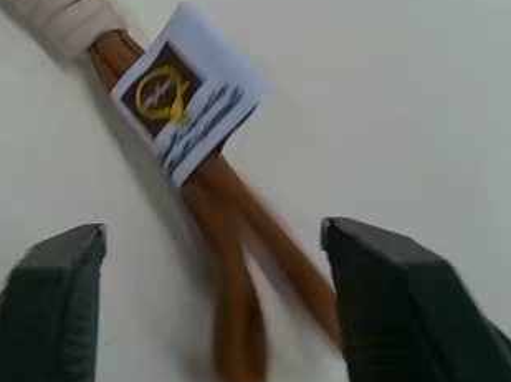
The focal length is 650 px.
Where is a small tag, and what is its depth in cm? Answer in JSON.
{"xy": [187, 95], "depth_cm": 13.5}
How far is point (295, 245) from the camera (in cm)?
13.5
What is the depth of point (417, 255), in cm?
7.9
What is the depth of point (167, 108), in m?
0.14
